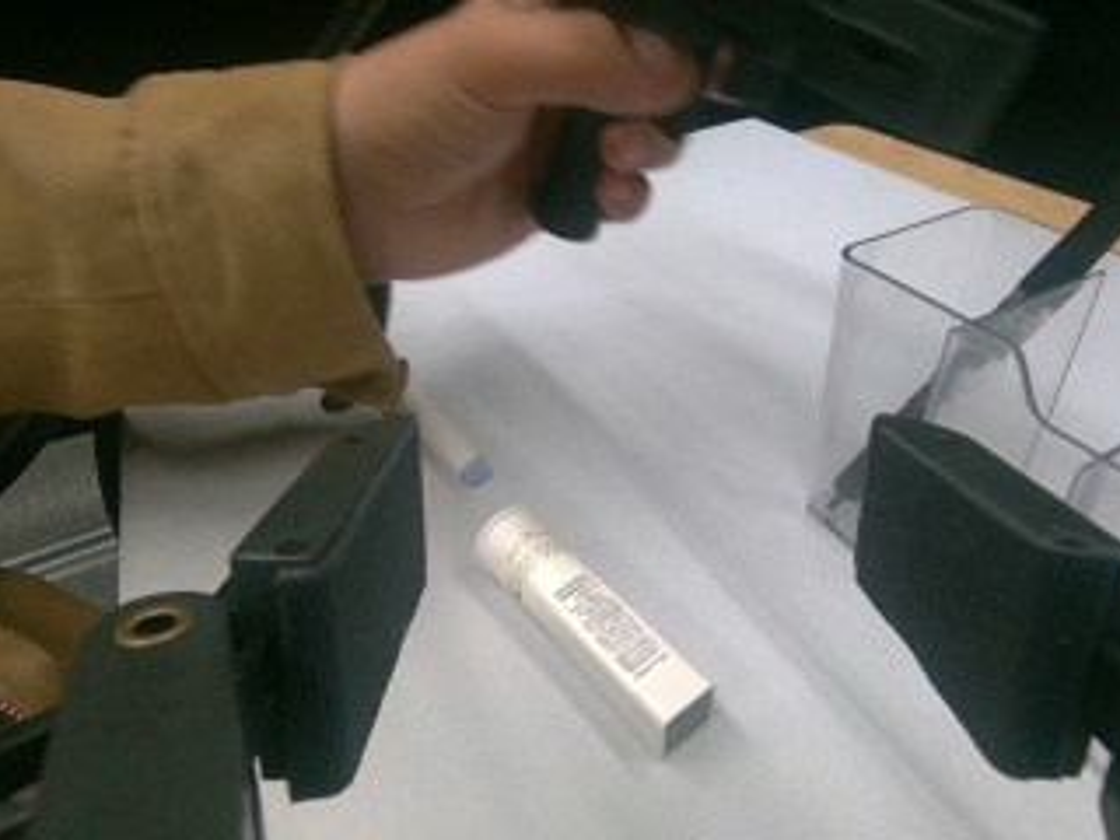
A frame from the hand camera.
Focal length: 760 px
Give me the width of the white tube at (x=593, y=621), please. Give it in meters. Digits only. 0.022
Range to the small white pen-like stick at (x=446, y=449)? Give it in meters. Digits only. 0.305
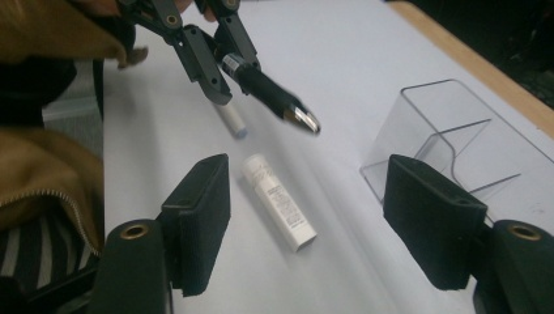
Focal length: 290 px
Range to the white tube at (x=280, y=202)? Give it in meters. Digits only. 0.234
